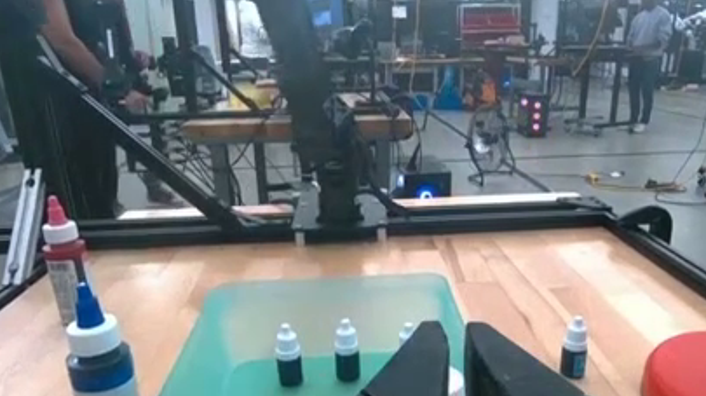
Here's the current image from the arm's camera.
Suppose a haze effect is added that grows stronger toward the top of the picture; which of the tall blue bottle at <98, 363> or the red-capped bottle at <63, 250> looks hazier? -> The red-capped bottle.
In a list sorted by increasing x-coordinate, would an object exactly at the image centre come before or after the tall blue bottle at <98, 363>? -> After.
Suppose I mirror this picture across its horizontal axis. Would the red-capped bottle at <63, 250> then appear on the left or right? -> Left.
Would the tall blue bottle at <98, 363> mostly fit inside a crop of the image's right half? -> No.
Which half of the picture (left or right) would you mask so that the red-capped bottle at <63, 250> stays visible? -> Right.
